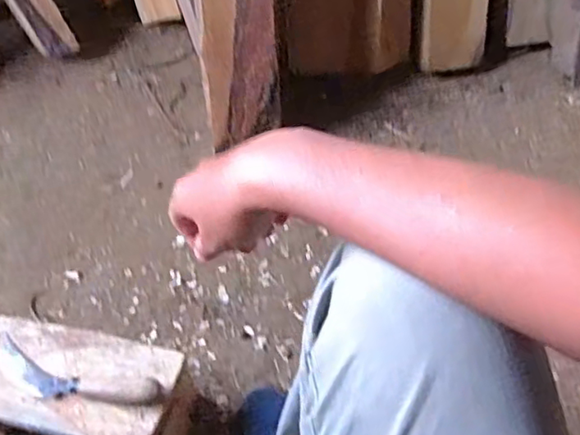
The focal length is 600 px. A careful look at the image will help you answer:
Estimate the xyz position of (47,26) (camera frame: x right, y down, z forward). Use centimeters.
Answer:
(-45.4, -35.7, 113.7)

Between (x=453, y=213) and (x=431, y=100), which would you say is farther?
(x=431, y=100)

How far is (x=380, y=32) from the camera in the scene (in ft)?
3.58

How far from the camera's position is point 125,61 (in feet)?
4.00

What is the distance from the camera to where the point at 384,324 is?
1.086 feet

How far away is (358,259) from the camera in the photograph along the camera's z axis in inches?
13.72

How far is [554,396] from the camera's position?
358 mm

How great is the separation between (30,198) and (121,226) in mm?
165

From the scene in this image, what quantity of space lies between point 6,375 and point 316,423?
480 millimetres

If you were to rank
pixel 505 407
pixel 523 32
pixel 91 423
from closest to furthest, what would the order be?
pixel 505 407 → pixel 91 423 → pixel 523 32

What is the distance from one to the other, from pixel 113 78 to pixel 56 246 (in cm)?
40.1

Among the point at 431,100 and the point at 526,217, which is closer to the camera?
the point at 526,217

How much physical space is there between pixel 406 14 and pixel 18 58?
771 mm

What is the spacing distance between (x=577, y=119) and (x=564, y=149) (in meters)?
0.10

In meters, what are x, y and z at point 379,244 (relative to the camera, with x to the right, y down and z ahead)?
(0.048, 0.014, 0.319)

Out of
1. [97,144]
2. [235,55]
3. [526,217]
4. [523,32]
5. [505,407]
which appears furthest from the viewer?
[523,32]

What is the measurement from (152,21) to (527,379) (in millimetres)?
1136

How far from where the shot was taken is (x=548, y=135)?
3.575ft

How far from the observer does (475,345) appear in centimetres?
32.1

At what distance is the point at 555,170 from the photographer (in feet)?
3.42

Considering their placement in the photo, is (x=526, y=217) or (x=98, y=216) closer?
(x=526, y=217)

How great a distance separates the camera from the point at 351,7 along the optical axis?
3.573ft

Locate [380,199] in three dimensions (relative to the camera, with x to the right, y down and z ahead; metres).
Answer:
(0.048, -0.010, 0.318)
